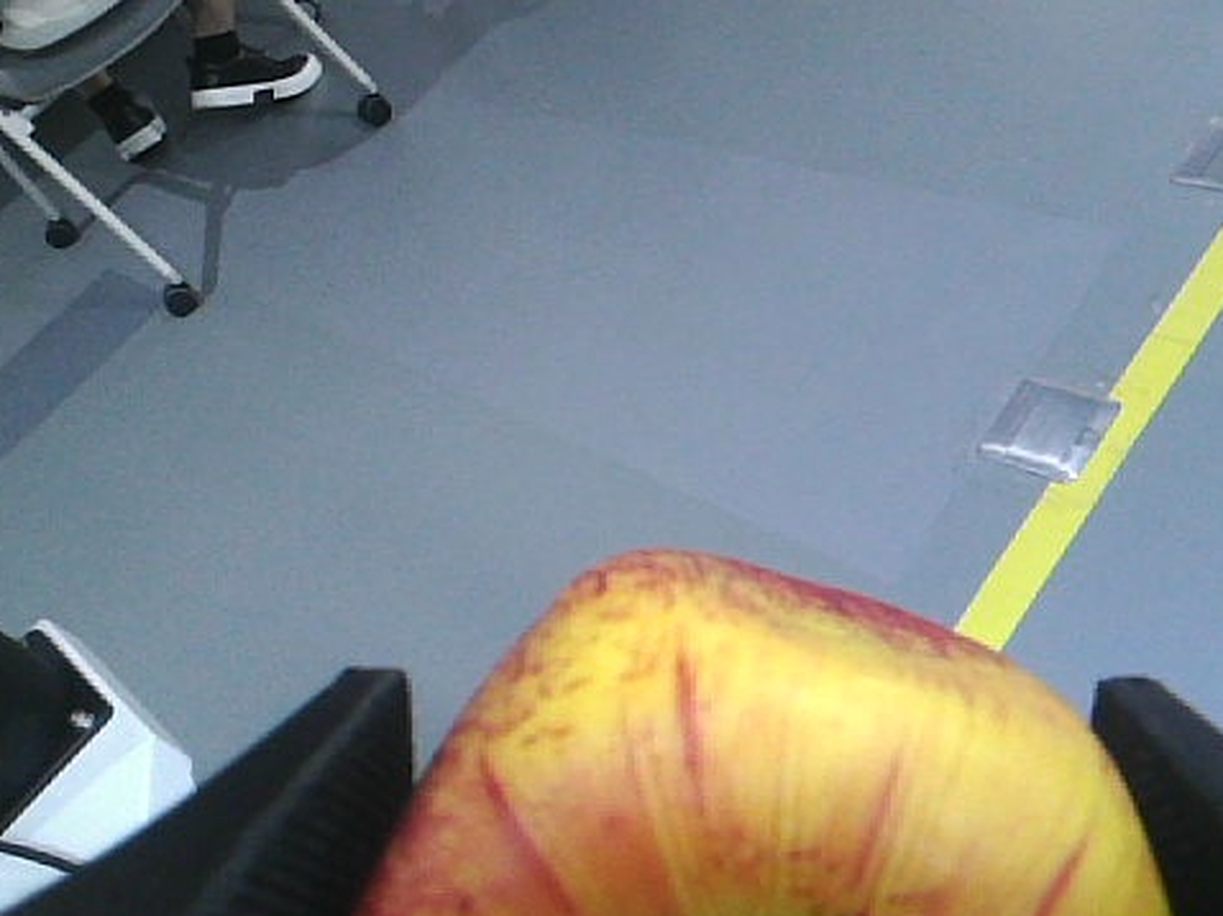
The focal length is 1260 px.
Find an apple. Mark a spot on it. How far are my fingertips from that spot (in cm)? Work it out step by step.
Where the fingertips would meet: pixel (760, 761), depth ~ 12.0 cm
Apple: pixel (750, 835), depth ~ 9.1 cm
Forward = object depth - fingertip depth = 9.1 - 12.0 = -2.9 cm
Right of the fingertips ~ -0.1 cm
Down from the fingertips ~ -0.2 cm
Straight-line distance = sqrt(forward**2 + right**2 + down**2) = sqrt((-2.9)**2 + (-0.1)**2 + (-0.2)**2) = 2.9 cm
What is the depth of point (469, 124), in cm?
232.9
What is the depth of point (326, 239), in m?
2.25
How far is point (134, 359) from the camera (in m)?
2.21
